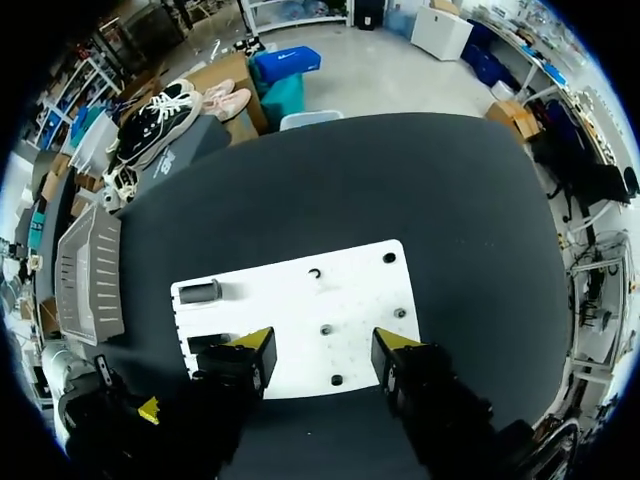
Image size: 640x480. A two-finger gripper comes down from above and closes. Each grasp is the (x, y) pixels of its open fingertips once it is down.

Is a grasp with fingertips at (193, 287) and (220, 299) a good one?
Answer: No

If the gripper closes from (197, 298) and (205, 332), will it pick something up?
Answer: No

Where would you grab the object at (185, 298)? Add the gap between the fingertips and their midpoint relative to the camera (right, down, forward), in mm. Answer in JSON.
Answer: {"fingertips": [[204, 275], [209, 310]], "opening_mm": 43, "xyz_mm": [-140, 50, 219]}

